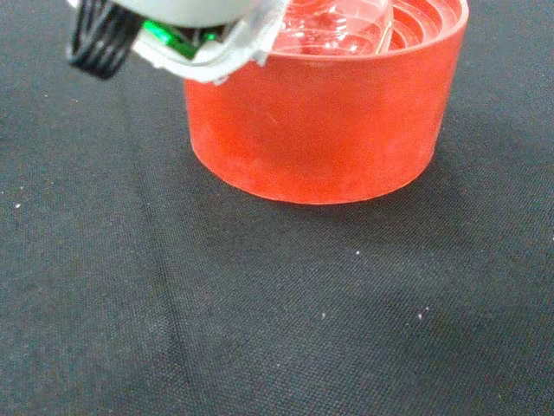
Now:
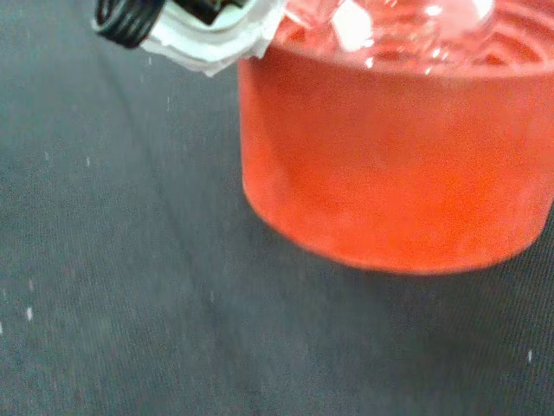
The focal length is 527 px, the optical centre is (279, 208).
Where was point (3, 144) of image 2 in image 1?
[12, 89]
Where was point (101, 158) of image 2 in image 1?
[86, 104]
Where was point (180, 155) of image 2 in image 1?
[148, 105]
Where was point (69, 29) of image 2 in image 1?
out of view
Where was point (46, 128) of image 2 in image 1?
[47, 78]
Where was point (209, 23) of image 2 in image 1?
moved
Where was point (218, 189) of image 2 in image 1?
[171, 134]
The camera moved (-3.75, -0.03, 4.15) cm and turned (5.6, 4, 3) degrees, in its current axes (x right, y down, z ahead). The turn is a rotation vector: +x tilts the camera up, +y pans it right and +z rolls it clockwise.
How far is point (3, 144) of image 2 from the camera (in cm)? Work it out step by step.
In image 1: (12, 89)
Lens distortion: small
Corrected for the turn = (12, 89) rotated by (-5.6, -4, -3) degrees = (-36, 154)
Disparity in x = -36 - 3 = -39 px
Pixels from centre = -36 - 279 = -315 px
Depth = (focal length · move right - pixels from centre · move ahead) / disparity = (527 · (-3.75) - (-315) · 4.15) / (-39) = (-1976.25 - (-1307.25)) / (-39) = -669 / (-39) = 17.2 cm
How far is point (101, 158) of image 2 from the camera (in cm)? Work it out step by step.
In image 1: (86, 104)
Lens distortion: small
Corrected for the turn = (86, 104) rotated by (-5.6, -4, -3) degrees = (42, 166)
Disparity in x = 42 - 101 = -59 px
Pixels from centre = 42 - 279 = -237 px
Depth = (focal length · move right - pixels from centre · move ahead) / disparity = (527 · (-3.75) - (-237) · 4.15) / (-59) = (-1976.25 - (-983.55)) / (-59) = -992.7 / (-59) = 16.8 cm
